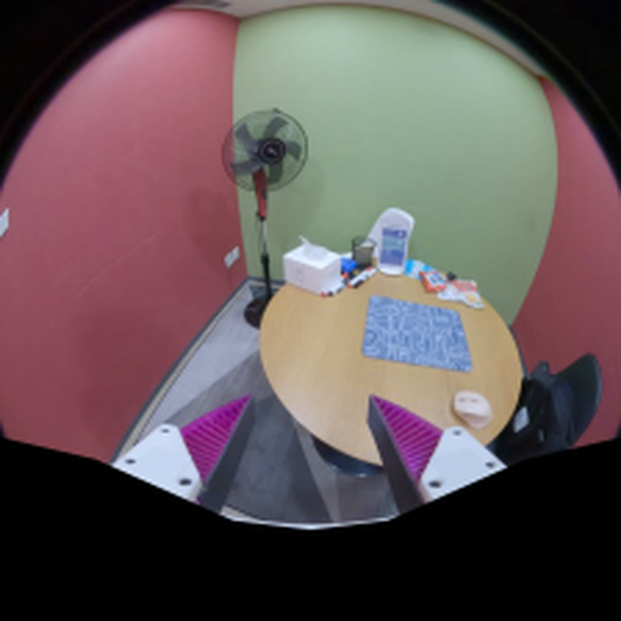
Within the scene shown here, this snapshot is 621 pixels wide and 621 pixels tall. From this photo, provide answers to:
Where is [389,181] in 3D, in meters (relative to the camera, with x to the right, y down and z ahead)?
(0.489, -0.798, 1.304)

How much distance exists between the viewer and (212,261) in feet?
5.037

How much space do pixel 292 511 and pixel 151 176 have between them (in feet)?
5.419

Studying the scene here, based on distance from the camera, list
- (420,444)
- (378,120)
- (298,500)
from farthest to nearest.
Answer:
1. (378,120)
2. (298,500)
3. (420,444)

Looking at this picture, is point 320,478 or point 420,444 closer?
point 420,444

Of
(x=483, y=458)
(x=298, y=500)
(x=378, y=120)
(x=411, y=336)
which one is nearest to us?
(x=483, y=458)

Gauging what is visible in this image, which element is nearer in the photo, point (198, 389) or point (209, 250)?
point (198, 389)

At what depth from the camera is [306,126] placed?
1188 mm

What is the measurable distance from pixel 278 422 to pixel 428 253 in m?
1.427

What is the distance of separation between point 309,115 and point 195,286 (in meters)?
1.311

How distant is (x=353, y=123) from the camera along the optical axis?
1117mm

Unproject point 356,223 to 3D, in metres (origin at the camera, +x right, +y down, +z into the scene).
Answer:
(0.304, -0.581, 1.541)

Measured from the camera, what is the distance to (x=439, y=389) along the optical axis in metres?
0.471

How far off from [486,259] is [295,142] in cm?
148.0

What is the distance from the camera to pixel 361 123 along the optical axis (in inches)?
43.46

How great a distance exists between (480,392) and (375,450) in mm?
306

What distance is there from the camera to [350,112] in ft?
3.511

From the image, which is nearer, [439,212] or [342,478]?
[342,478]

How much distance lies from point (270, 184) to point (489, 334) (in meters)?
1.193

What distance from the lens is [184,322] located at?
4.492 ft

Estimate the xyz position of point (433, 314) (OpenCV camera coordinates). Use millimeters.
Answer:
(370, 15, 666)

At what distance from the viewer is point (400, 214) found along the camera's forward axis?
3.885ft

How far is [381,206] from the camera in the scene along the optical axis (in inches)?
56.11
